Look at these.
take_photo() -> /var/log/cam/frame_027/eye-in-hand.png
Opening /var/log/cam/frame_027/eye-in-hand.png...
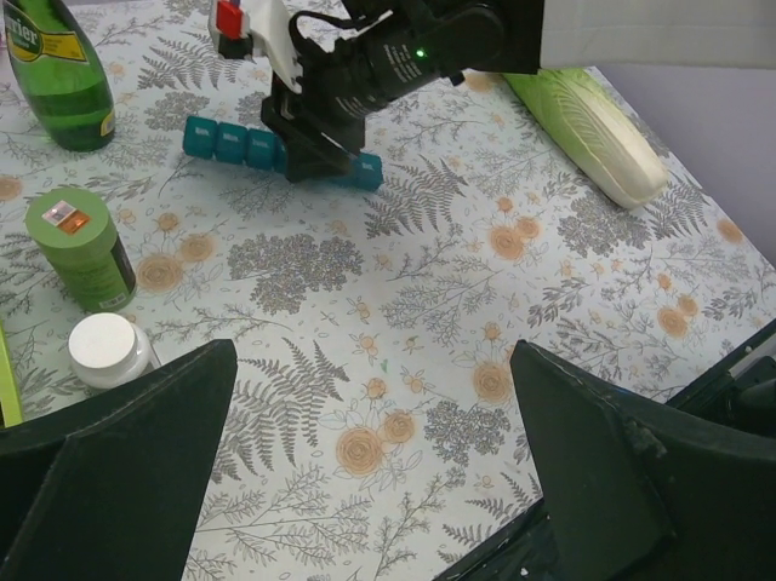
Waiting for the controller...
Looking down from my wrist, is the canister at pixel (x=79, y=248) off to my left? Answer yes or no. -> Yes.
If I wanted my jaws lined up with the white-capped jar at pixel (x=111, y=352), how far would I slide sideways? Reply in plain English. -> With respect to the gripper tips, the lateral displacement of the white-capped jar at pixel (x=111, y=352) is 17.1 cm to the left.
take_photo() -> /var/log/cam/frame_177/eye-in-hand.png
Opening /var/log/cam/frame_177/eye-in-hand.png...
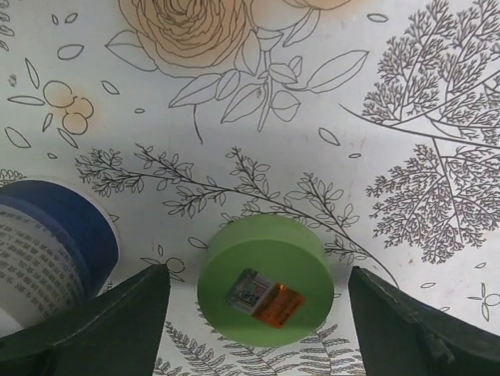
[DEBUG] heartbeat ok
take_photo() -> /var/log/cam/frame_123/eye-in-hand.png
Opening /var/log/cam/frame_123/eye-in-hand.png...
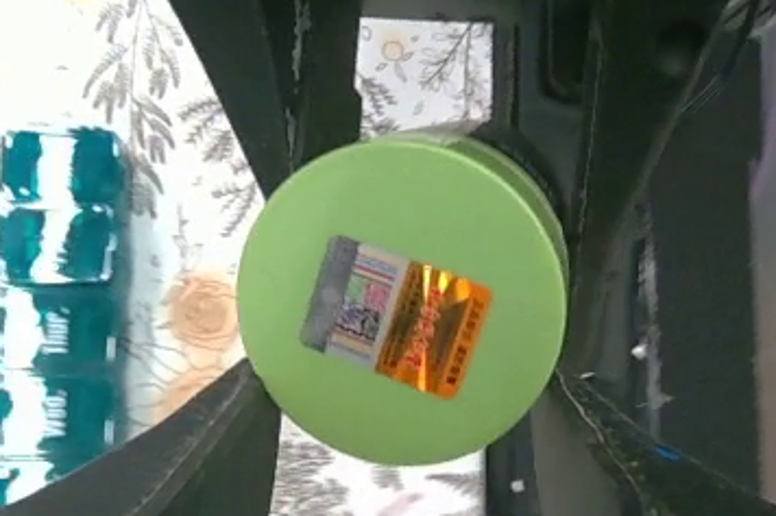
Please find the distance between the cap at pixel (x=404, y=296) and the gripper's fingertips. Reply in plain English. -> From the end effector fingertips to the cap at pixel (x=404, y=296) it is 2.9 cm.
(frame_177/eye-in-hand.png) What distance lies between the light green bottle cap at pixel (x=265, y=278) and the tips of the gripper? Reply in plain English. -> Straight-line range from the fingertips to the light green bottle cap at pixel (x=265, y=278): 1.4 cm.
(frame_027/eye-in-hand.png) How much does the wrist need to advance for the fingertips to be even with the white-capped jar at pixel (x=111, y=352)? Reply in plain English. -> Along where the gripper points, the separation between its tips and the white-capped jar at pixel (x=111, y=352) is 8.3 cm.
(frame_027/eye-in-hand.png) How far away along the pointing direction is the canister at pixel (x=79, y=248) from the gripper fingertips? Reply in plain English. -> In the gripper's forward direction, the gap from the tips to the canister at pixel (x=79, y=248) measures 14.0 cm.
